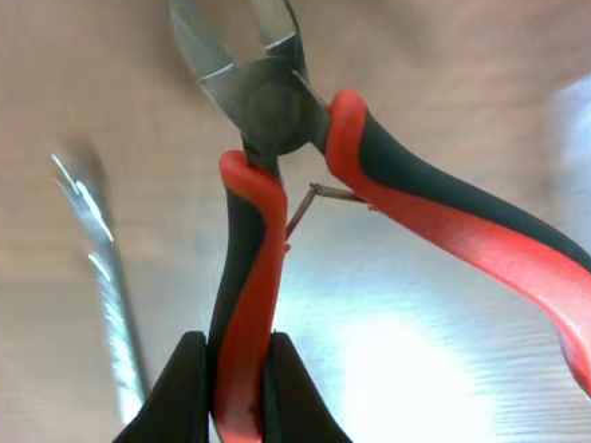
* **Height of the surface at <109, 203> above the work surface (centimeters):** 0
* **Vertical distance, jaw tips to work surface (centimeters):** 12
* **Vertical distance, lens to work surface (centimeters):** 21
